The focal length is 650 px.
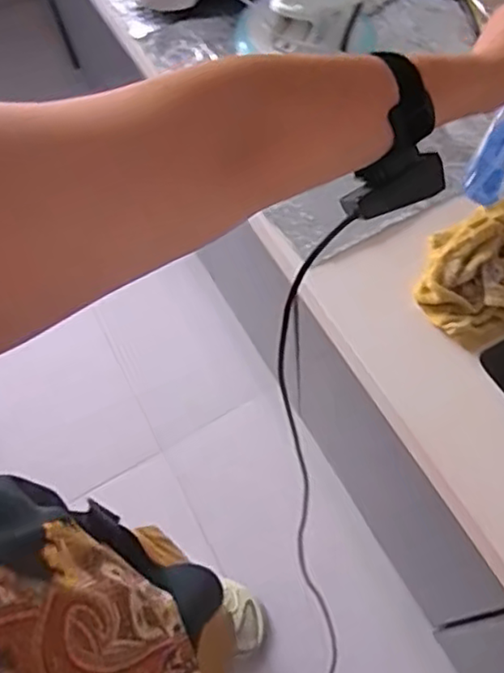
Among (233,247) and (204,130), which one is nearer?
(204,130)

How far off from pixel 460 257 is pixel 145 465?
1024mm

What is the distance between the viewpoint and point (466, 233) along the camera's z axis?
653 millimetres

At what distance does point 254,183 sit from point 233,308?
45.85 inches

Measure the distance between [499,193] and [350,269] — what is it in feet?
0.600

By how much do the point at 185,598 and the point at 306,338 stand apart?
0.608 m

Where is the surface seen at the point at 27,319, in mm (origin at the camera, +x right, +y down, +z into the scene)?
(-79, -7, 243)

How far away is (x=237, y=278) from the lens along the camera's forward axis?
1.460 meters

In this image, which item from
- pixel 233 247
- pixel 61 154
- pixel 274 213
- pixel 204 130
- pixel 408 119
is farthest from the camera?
pixel 233 247

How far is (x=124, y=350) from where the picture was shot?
1.522 metres

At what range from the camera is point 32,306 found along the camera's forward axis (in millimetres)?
237

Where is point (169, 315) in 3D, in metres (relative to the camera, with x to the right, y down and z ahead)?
(-0.181, -0.054, 1.507)

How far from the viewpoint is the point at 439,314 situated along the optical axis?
0.648 meters

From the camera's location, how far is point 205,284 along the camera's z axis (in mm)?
1477

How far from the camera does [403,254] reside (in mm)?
719

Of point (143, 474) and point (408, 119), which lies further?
point (143, 474)

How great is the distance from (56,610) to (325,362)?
0.944 metres

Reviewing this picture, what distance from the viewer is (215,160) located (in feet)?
0.969

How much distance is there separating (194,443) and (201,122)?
127.1 centimetres

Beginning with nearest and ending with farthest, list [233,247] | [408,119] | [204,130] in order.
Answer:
1. [204,130]
2. [408,119]
3. [233,247]

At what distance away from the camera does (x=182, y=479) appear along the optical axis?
1505 millimetres

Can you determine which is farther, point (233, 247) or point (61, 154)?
point (233, 247)

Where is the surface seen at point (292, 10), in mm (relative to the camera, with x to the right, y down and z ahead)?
(51, -413, 775)
